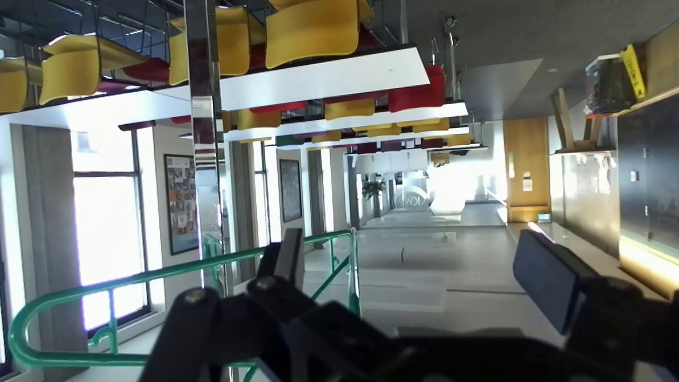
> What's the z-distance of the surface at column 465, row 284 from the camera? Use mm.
5007
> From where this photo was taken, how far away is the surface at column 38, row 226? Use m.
3.21
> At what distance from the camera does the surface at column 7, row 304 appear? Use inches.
124
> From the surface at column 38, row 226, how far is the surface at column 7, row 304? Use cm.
67
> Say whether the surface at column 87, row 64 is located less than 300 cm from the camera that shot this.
Yes
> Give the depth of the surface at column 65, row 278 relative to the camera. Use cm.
333
